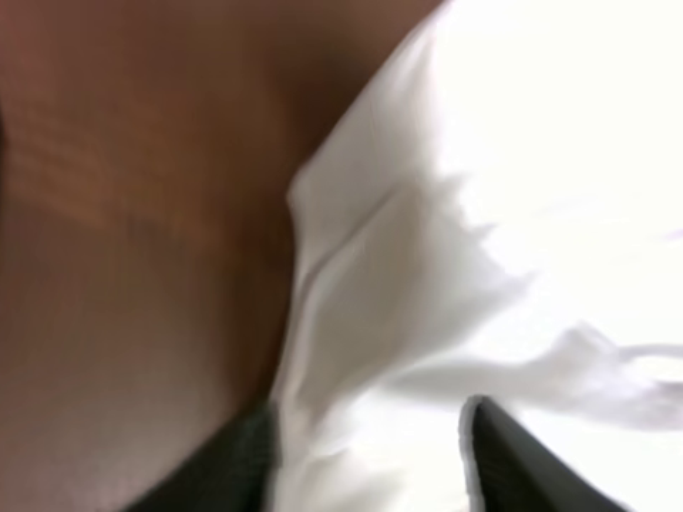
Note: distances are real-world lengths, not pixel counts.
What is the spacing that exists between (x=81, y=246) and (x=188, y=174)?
0.168ft

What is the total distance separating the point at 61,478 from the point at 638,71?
35.6 cm

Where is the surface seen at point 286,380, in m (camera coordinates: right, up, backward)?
(-0.023, -0.053, -0.198)

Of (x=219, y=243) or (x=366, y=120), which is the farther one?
(x=366, y=120)

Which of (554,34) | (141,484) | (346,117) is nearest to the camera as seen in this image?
(141,484)

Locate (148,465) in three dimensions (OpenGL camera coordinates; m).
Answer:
(-0.075, -0.082, -0.183)

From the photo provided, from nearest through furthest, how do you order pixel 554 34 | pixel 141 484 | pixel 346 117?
pixel 141 484
pixel 346 117
pixel 554 34

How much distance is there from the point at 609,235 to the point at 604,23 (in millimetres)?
133

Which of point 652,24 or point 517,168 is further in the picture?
point 652,24

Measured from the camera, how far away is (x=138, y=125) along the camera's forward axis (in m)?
0.204

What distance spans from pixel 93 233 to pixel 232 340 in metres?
0.071

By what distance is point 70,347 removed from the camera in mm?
185

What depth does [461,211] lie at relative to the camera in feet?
0.747

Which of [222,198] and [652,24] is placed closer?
[222,198]

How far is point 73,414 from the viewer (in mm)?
181

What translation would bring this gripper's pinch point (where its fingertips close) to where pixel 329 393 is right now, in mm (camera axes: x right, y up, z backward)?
(-10, -24, -102)

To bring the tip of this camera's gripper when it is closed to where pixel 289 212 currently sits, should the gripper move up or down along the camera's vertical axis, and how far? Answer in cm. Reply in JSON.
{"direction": "up", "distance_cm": 5.3}

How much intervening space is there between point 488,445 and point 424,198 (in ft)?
0.536

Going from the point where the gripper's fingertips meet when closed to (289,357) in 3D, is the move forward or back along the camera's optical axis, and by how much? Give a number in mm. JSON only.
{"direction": "forward", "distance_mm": 105}

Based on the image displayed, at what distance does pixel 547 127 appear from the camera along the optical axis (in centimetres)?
24.6

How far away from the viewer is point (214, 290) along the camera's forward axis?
7.83 inches

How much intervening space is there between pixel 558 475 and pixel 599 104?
25.9 cm

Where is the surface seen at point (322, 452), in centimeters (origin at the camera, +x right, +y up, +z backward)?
(-0.8, -8.3, -19.4)

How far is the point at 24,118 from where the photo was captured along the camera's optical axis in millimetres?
195

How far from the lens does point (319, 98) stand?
223 mm

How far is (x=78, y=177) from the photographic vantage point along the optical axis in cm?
19.5

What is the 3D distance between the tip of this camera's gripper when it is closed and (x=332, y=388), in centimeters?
10.6
